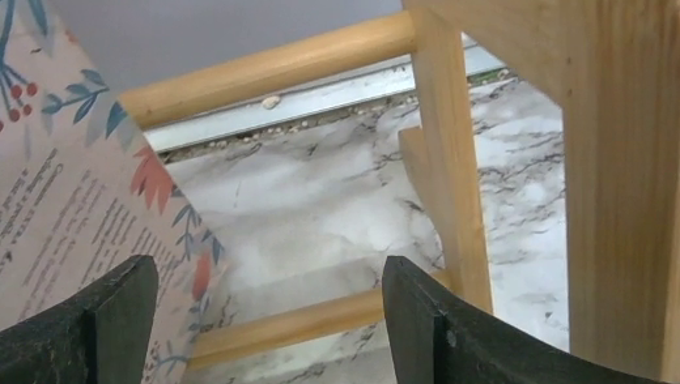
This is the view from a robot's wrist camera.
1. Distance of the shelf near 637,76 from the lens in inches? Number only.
3.1
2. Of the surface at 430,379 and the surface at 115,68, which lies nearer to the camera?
surface at 430,379
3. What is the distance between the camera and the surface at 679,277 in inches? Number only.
3.3
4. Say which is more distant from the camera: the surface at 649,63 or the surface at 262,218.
surface at 262,218
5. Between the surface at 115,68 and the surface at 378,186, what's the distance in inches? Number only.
6.2
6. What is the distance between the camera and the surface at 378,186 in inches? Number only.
12.3
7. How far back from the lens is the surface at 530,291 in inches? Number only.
11.6
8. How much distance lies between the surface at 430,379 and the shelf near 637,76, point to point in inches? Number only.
2.3
